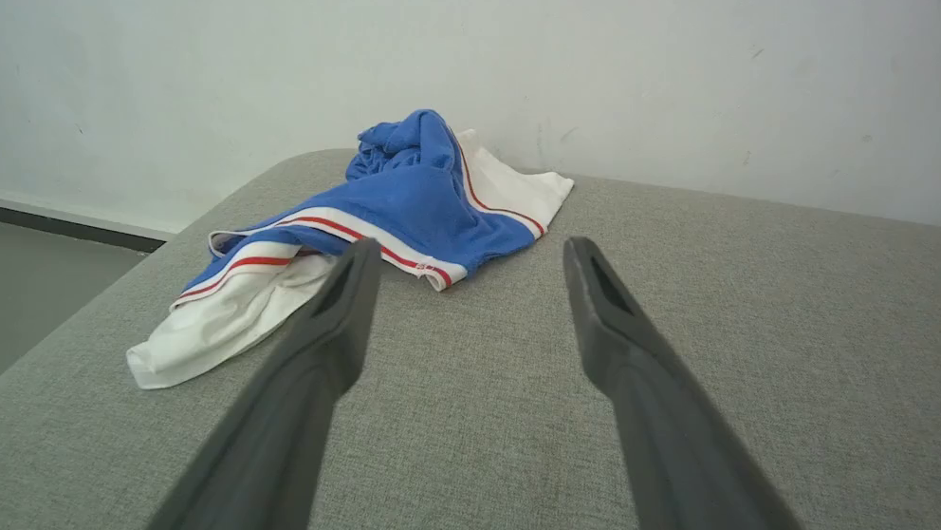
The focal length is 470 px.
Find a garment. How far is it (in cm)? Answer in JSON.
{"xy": [451, 211], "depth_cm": 34.0}
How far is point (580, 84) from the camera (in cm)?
59.8
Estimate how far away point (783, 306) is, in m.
0.311
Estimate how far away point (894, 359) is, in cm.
27.3
